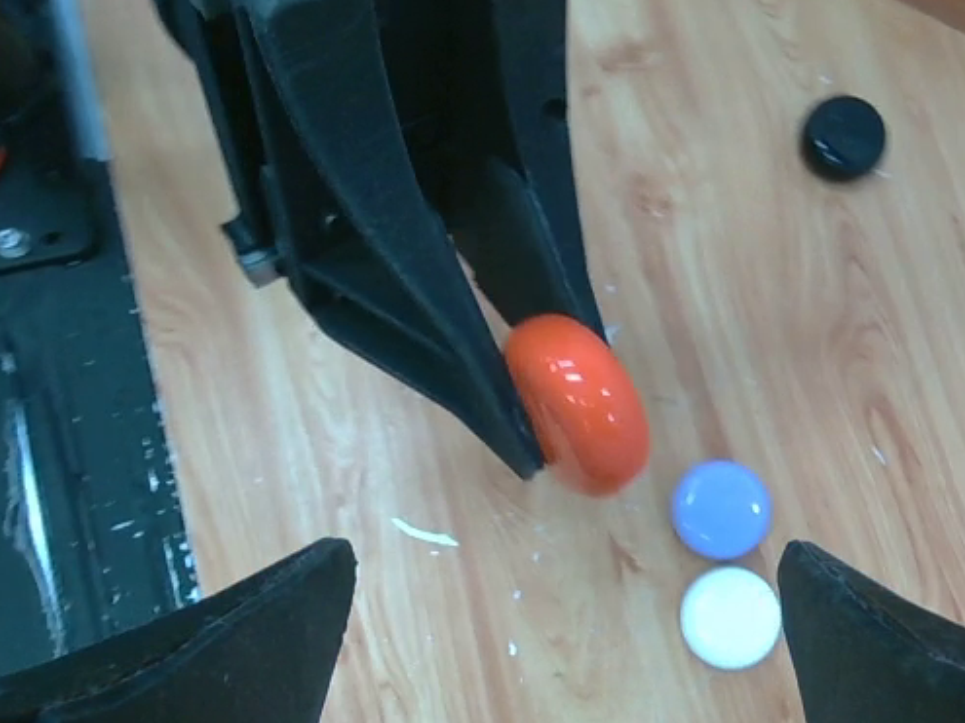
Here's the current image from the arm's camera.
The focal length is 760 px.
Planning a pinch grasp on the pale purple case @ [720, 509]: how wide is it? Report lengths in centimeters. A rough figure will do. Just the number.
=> 5
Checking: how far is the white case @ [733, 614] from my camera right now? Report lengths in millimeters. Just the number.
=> 367
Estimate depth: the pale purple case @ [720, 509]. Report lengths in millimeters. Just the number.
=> 373
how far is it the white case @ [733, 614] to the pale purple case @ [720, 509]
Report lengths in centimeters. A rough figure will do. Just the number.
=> 5
